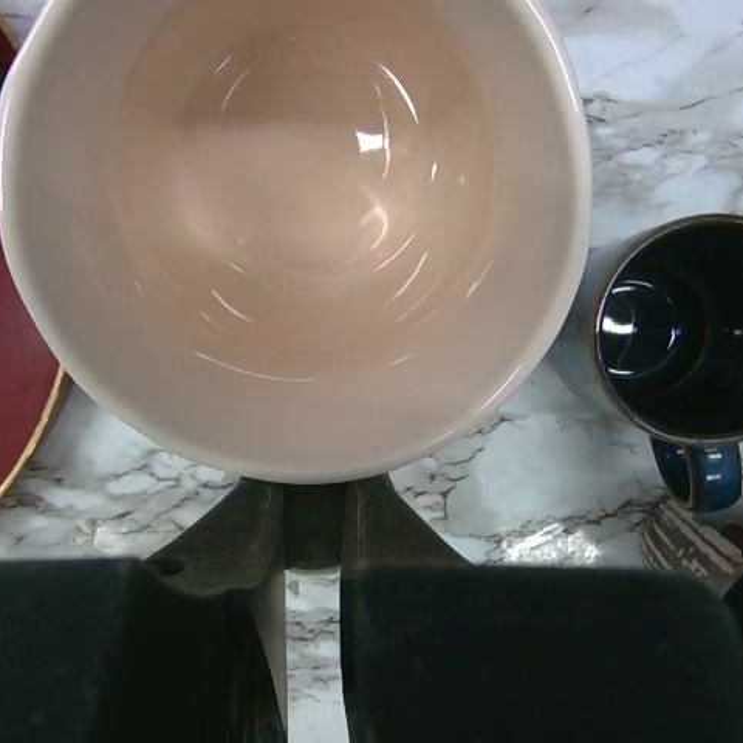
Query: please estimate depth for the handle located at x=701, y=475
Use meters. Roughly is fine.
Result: 0.18
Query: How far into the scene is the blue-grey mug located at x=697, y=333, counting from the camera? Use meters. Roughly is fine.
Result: 0.22
